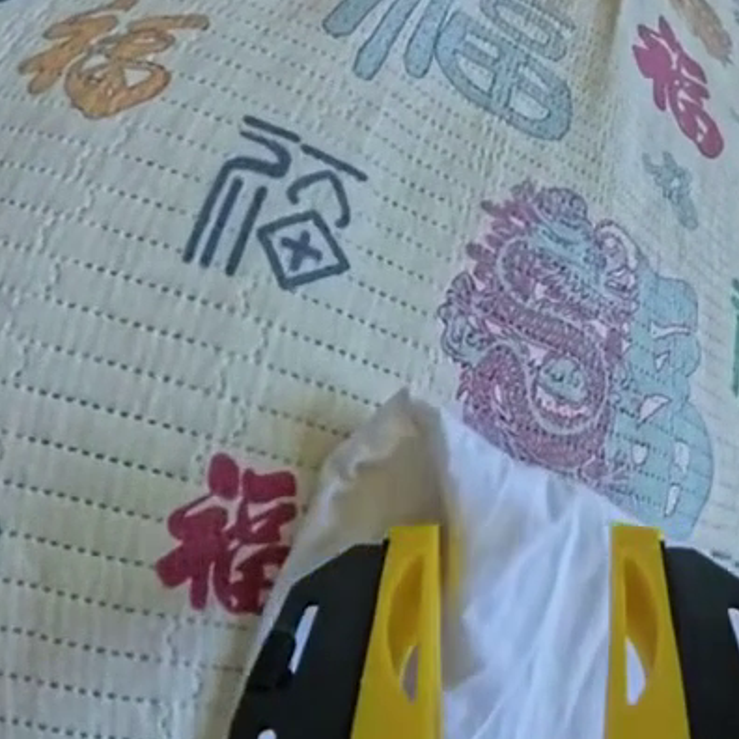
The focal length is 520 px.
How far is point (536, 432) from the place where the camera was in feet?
0.79

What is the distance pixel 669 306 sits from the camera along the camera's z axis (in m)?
0.31

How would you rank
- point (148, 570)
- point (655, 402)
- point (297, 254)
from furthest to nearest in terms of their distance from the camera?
point (655, 402) > point (297, 254) > point (148, 570)

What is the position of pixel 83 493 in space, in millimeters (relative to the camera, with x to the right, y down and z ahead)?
(-99, 35, 167)

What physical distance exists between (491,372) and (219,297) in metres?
0.12

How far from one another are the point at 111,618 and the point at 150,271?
120 mm

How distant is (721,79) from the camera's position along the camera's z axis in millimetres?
454

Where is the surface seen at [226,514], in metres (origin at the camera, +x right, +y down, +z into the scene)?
(-0.052, 0.048, 0.182)

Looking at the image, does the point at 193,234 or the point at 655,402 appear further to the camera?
the point at 655,402

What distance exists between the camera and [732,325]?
338 mm

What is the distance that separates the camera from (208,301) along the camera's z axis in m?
0.20

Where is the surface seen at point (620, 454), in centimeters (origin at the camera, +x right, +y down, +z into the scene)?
(13.5, 4.2, 25.9)

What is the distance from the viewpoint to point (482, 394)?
0.771 feet

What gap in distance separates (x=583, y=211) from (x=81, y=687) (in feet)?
1.09

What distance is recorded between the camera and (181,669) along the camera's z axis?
0.16 m

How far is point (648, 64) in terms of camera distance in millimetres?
377

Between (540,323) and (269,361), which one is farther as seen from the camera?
(540,323)

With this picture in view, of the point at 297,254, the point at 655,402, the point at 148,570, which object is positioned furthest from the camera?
the point at 655,402

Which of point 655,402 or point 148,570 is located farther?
point 655,402

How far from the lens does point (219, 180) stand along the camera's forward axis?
212 mm

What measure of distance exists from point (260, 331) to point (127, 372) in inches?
1.98

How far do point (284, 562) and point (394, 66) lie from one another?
0.803 ft

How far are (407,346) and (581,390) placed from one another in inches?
3.94
